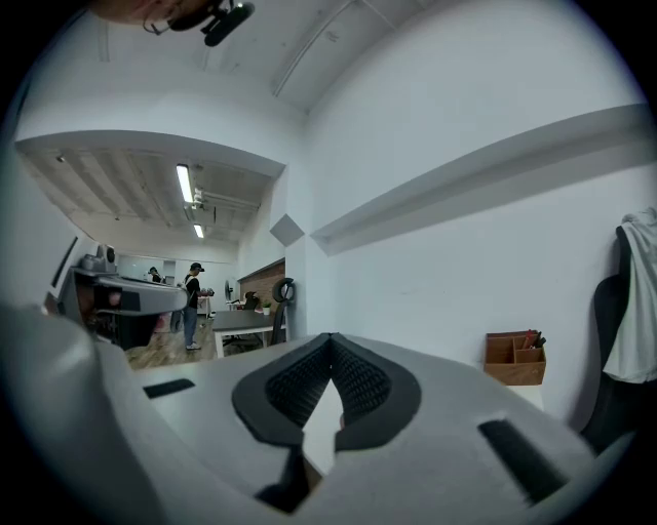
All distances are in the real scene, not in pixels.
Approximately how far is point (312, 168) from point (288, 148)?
14.97 inches

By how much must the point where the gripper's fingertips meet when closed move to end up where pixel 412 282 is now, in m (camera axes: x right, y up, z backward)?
(0.392, -0.057, -0.565)

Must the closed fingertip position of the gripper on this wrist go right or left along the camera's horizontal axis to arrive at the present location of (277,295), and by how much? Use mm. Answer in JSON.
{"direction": "left", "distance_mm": 341}

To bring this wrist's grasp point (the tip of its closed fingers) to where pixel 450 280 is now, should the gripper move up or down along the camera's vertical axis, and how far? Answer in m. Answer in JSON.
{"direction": "down", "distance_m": 0.034}

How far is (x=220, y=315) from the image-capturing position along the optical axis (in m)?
1.714

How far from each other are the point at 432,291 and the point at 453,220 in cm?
31.4

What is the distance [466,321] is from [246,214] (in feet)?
15.773

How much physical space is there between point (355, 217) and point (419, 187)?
0.394 m

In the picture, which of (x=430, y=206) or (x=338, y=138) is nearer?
(x=430, y=206)

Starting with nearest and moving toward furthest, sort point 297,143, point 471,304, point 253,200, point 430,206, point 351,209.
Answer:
point 471,304 → point 430,206 → point 351,209 → point 297,143 → point 253,200

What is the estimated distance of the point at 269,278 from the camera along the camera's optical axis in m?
2.434

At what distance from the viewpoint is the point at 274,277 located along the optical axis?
2218 mm

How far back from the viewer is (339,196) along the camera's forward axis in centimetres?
89.1

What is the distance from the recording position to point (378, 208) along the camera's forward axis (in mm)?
784

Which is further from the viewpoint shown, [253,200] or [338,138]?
[253,200]

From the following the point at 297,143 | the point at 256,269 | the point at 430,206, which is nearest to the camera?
the point at 430,206

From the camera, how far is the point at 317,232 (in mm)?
1094

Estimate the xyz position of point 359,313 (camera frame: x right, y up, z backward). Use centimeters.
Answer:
(18.2, -33.0, -90.2)

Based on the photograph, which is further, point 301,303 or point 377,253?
point 301,303

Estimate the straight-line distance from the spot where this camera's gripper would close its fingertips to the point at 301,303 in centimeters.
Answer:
102.9

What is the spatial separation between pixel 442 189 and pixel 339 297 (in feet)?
2.891

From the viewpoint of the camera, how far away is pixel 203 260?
16.048 ft

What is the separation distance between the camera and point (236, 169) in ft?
7.744

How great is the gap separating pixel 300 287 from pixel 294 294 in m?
0.093

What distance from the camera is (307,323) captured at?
3.254 feet

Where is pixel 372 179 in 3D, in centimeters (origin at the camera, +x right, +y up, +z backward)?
(20.6, 38.6, -69.4)

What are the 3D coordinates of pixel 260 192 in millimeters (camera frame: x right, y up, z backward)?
(-1587, 1526, -3201)
